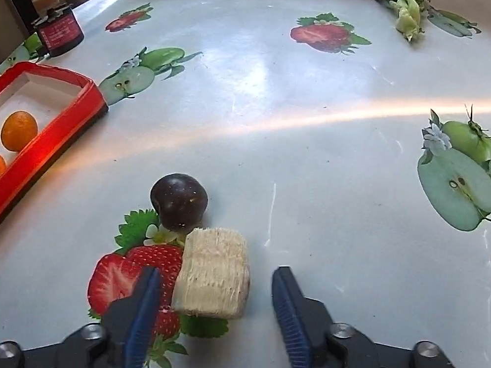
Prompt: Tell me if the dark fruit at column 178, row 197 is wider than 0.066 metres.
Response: No.

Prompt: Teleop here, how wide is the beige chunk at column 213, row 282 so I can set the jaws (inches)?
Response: 1.1 inches.

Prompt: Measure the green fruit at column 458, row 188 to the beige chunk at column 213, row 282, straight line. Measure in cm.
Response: 14.5 centimetres.

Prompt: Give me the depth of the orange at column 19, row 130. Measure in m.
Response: 0.203 metres.

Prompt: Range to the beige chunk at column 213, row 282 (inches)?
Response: 4.3 inches.

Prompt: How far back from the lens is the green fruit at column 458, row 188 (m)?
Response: 0.132 metres.

